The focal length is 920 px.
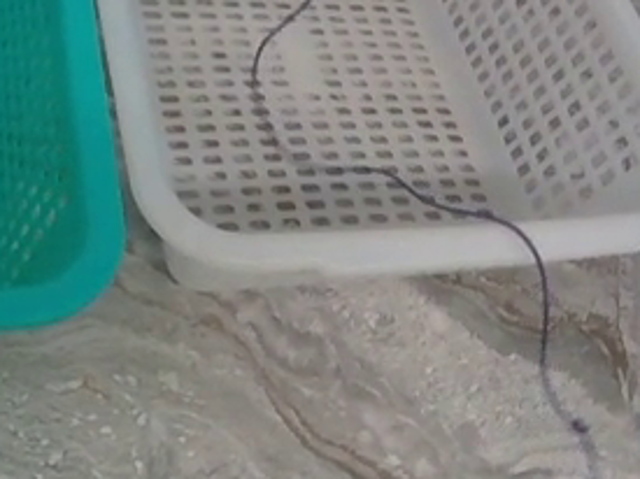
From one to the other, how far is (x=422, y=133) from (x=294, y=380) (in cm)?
16.5

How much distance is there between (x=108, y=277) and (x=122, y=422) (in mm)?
108

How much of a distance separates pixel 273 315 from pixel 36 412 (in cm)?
11.4

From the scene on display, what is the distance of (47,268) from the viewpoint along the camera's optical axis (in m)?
0.32

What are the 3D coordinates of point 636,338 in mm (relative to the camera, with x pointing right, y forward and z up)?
(161, 491, -49)

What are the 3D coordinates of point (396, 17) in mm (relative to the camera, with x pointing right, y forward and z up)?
(46, 543, 133)

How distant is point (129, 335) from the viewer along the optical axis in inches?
15.55

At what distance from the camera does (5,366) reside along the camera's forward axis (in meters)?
0.37

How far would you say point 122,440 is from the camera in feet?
1.22

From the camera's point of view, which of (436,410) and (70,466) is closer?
(70,466)

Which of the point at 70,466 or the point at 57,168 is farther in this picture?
the point at 70,466

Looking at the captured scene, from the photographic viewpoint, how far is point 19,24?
382 millimetres

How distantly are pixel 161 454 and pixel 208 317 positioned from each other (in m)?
0.07

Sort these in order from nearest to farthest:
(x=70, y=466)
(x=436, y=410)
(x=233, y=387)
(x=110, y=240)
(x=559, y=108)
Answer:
(x=110, y=240) → (x=70, y=466) → (x=233, y=387) → (x=436, y=410) → (x=559, y=108)

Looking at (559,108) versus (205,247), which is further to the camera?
(559,108)

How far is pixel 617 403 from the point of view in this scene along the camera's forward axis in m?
0.47

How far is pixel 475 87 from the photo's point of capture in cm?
52.2

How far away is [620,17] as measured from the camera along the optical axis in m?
0.45

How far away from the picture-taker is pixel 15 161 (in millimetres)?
372

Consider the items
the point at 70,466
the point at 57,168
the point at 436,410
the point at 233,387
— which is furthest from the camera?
the point at 436,410

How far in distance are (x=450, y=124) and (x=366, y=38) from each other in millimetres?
70

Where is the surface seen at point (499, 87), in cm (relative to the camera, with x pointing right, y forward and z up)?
(9.9, 51.0, 8.5)

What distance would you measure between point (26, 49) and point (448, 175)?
23.1cm
